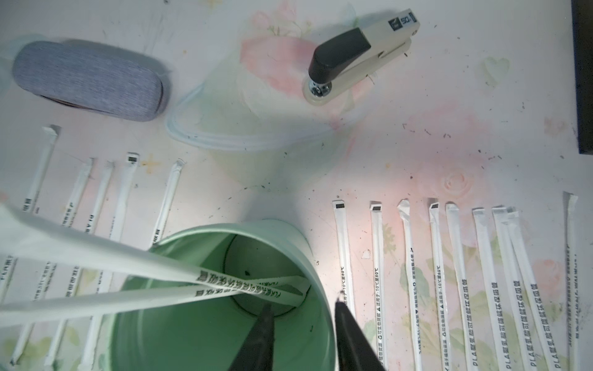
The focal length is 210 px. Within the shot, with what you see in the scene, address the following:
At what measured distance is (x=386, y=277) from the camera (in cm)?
25.1

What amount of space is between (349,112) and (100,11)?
0.353 meters

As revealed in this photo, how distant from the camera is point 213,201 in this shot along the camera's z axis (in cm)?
25.7

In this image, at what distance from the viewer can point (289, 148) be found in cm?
26.4

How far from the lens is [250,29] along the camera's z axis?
0.916ft

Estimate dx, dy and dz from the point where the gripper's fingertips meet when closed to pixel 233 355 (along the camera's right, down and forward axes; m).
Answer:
(-0.049, 0.060, 0.058)

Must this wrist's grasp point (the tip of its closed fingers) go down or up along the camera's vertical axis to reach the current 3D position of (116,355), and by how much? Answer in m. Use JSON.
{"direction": "down", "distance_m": 0.020}

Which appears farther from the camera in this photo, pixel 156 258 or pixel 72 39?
pixel 72 39

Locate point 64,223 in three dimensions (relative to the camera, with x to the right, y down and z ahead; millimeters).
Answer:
(-283, 34, 250)

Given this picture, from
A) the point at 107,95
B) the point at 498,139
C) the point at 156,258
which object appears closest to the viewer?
the point at 156,258

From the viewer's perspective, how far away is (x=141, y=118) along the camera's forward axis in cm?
24.8

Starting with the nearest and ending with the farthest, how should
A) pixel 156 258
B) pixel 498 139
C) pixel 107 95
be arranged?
pixel 156 258 < pixel 107 95 < pixel 498 139

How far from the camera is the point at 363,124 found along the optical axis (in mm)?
269

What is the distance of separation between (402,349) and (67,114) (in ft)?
1.611

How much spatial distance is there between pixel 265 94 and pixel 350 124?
116mm

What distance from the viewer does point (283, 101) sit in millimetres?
270

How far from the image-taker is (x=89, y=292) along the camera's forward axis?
24.4 centimetres

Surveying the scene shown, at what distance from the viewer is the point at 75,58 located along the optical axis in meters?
0.233

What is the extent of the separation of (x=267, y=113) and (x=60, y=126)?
0.856ft

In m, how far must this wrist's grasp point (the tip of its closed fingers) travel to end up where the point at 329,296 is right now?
0.169

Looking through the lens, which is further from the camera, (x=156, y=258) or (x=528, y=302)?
(x=528, y=302)

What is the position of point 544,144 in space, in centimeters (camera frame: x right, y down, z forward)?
(31.9, -6.0, 27.1)

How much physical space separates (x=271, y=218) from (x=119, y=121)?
0.227 m

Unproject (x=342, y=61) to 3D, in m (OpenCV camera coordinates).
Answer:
(0.044, -0.126, 0.215)

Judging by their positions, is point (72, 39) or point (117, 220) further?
point (72, 39)

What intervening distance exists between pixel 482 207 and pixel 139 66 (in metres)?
0.442

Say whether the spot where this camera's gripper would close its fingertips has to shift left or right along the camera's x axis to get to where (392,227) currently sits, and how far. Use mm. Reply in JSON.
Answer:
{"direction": "right", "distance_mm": 114}
